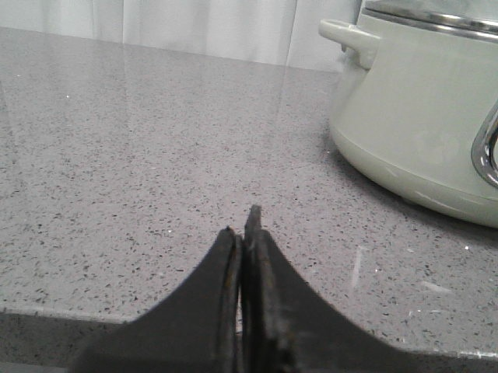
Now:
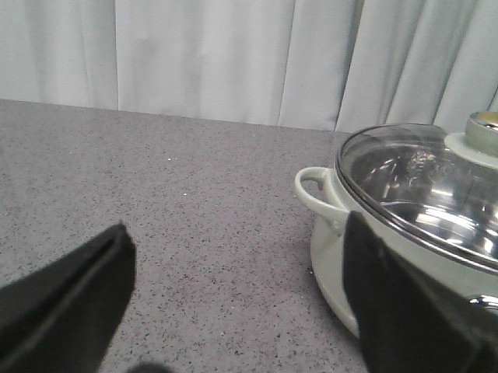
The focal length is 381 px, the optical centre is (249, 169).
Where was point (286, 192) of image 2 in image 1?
[298, 103]
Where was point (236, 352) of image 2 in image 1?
[254, 193]
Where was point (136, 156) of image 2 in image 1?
[142, 71]
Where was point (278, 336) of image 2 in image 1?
[297, 187]
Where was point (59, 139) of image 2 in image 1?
[62, 55]
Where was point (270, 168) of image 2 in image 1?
[280, 89]
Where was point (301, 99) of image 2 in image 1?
[311, 36]
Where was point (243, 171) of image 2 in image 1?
[253, 88]
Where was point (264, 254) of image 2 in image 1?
[279, 137]
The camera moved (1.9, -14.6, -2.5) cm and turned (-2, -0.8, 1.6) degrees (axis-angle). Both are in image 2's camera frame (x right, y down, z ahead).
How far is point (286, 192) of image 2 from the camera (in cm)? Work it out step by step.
Match in image 1: (298, 103)
Lens distortion: small
With the camera's turn undone = (298, 103) rotated by (2, 0.8, -1.6) degrees = (302, 88)
Parallax in y = 88 − 192 = -104 px
Pixels from centre = 88 − 169 = -81 px
Depth = (focal length × move down − pixels from centre × move ahead) ÷ parallax = (381 × (-14.6) − (-81) × (-2.5)) ÷ (-104) = (-5562.6 − 202.5) ÷ (-104) = -5765.1 ÷ (-104) = 55.4 cm
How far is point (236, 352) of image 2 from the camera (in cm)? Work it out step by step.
Match in image 1: (254, 193)
Lens distortion: small
With the camera's turn undone = (254, 193) rotated by (2, 0.8, -1.6) degrees = (260, 179)
Parallax in y = 179 − 352 = -173 px
Pixels from centre = 179 − 169 = 10 px
Depth = (focal length × move down − pixels from centre × move ahead) ÷ parallax = (381 × (-14.6) − 10 × (-2.5)) ÷ (-173) = (-5562.6 − (-25)) ÷ (-173) = -5537.6 ÷ (-173) = 32.0 cm
